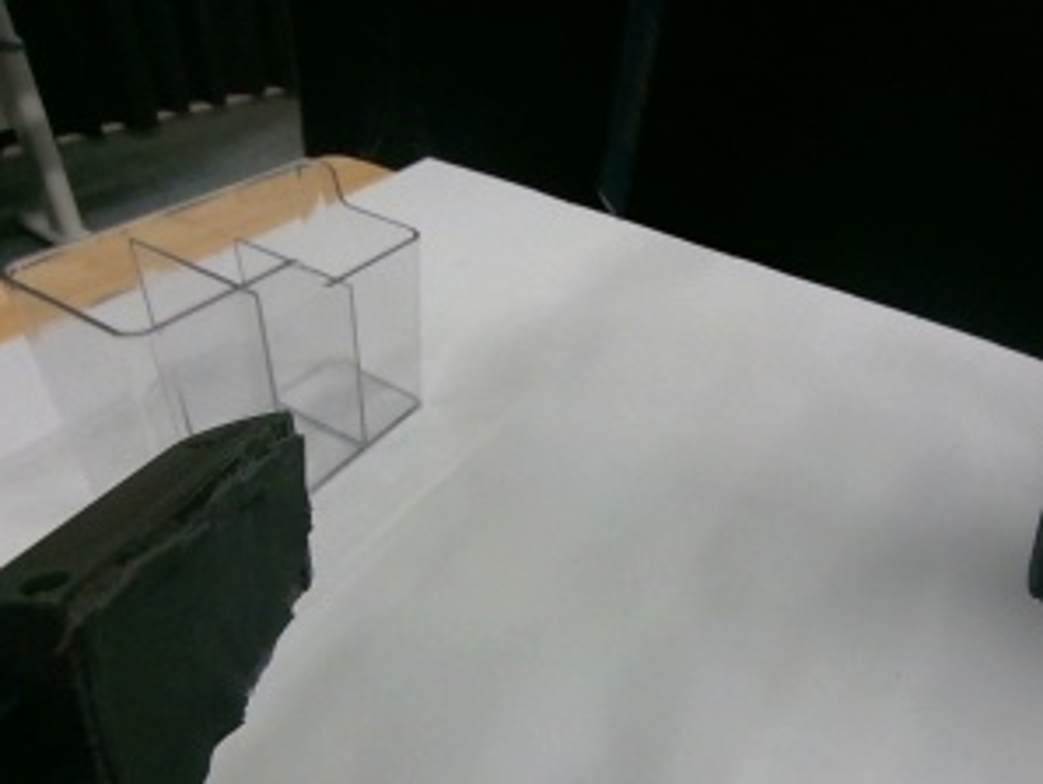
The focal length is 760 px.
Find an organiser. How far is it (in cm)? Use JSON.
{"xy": [225, 313], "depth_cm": 23.2}
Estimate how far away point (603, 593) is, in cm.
28.6
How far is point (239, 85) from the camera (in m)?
2.342
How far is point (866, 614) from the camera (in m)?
0.293
